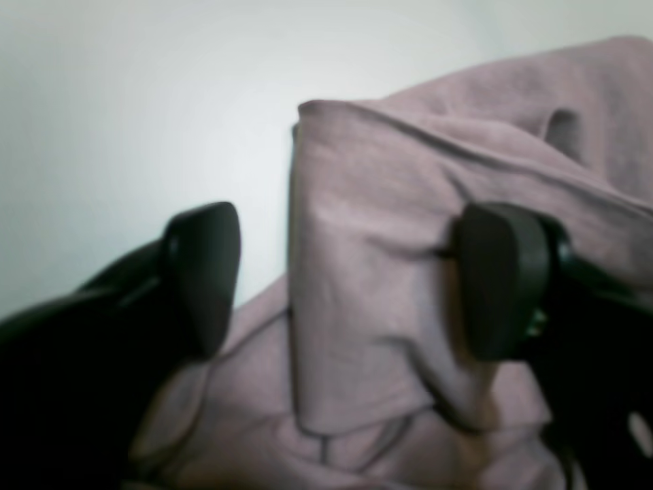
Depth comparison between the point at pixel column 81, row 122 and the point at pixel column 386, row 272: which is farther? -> the point at pixel column 81, row 122
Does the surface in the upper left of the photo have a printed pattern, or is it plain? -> The surface in the upper left is plain, with no printed pattern.
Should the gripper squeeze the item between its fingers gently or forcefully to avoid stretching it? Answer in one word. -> Gently
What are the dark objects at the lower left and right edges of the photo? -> They appear to be the black fingers of the gripper.
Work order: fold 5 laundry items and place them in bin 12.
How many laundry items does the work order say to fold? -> The work order says to fold 5 laundry items.
